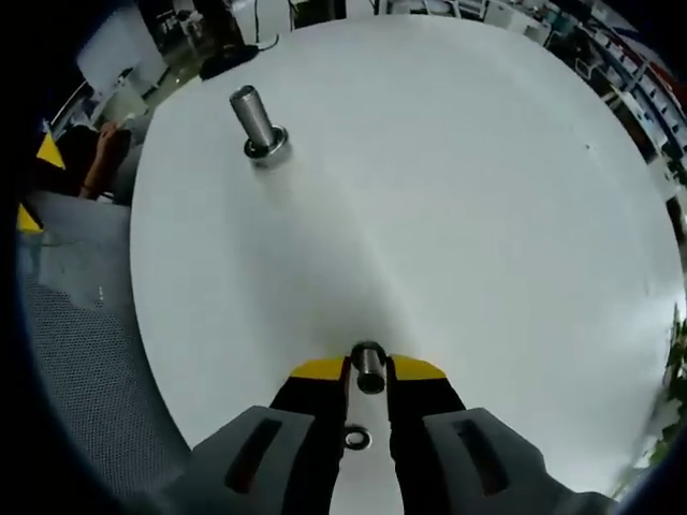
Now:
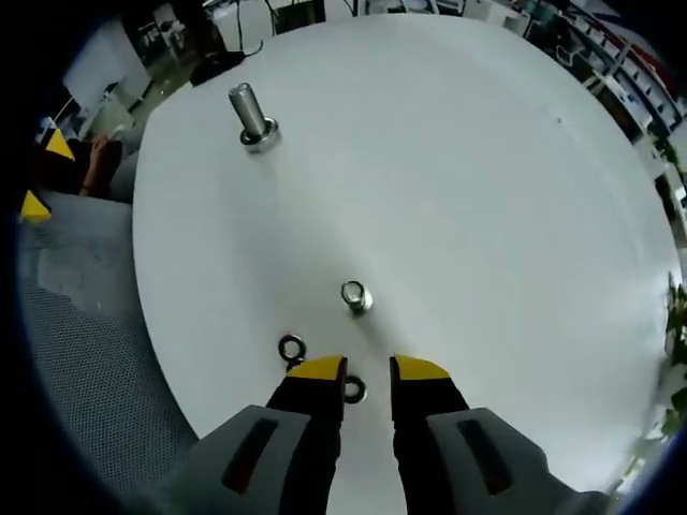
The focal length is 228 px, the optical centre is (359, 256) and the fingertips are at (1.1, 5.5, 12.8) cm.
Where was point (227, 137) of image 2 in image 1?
[231, 145]
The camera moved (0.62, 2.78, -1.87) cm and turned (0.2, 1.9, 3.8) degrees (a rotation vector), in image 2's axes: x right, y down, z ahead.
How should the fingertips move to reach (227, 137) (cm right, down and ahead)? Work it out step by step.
In image 1: (231, 145)
Lens distortion: too large to triangulate
Estimated depth ≈ 18.7 cm
Right of the camera ≈ -14.1 cm
Down from the camera ≈ -12.6 cm
Offset = (right, down, depth) − fingertips = (-14.1, -12.6, 18.7) − (1.1, 5.5, 12.8) = (-15.2, -18.1, 5.9) cm
If I closed now, would that point be between the fingertips? no
